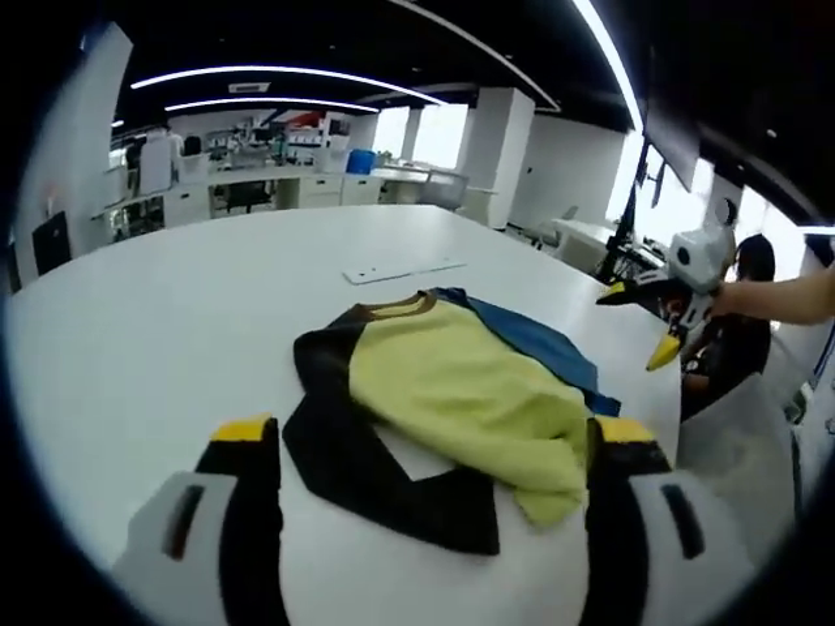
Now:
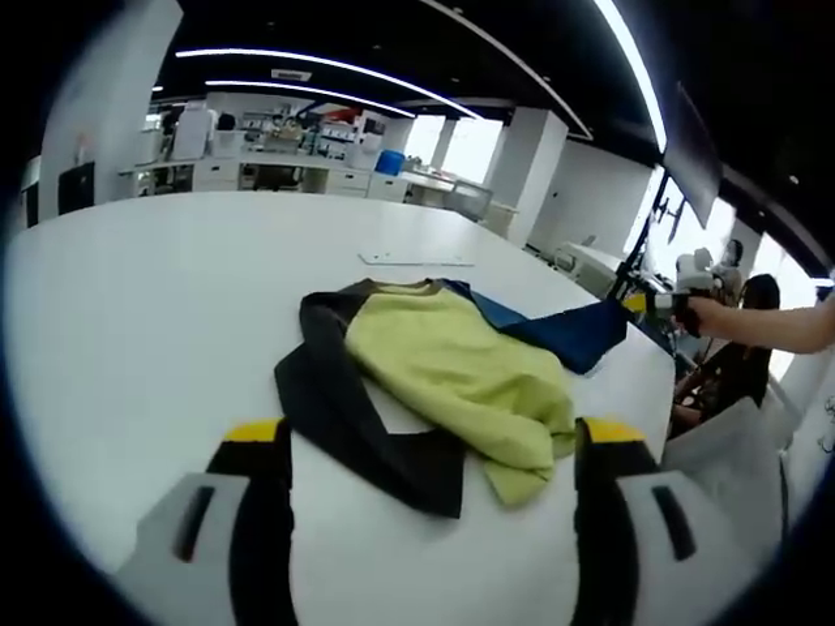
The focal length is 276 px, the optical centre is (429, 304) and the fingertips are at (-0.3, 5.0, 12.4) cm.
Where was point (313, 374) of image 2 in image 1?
[321, 429]
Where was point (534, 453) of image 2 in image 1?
[562, 475]
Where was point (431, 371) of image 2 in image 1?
[441, 401]
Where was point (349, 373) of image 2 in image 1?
[358, 423]
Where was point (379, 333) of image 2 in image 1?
[380, 368]
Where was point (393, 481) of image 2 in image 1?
[421, 527]
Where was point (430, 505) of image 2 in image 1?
[464, 545]
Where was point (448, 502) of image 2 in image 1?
[482, 539]
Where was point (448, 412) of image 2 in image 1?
[468, 447]
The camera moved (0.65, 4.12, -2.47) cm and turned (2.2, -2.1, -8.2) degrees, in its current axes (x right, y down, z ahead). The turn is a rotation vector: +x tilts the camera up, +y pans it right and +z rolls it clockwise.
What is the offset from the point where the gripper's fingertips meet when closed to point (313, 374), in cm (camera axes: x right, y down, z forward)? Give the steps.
Match in image 1: (321, 429)
Lens distortion: too large to triangulate
Estimated depth ≈ 23.4 cm
Right of the camera ≈ -10.7 cm
Down from the camera ≈ 6.5 cm
From the fingertips = (right, down, depth) - fingertips = (-10.7, 6.5, 23.4) - (-0.3, 5.0, 12.4) = (-10.4, 1.5, 11.0) cm
Would closing now pinch that exact spot? no
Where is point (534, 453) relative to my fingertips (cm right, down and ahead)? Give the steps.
Match in image 1: (562, 475)
Lens distortion: too large to triangulate
Estimated depth ≈ 19.1 cm
Right of the camera ≈ 8.7 cm
Down from the camera ≈ 12.2 cm
From the fingertips = (right, down, depth) - fingertips = (8.7, 12.2, 19.1) - (-0.3, 5.0, 12.4) = (9.0, 7.2, 6.7) cm
Would closing now pinch that exact spot? no
